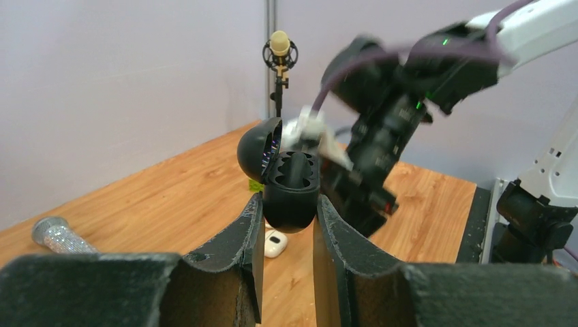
[request] is point [20, 159] behind point [555, 122] depth-wise
[reply] nope
[request] Please tell me the depth of point [86, 22] as seen from the camera.
[reply] 55.0 cm
[request] What is the depth value of point [195, 74]?
[reply] 78.4 cm
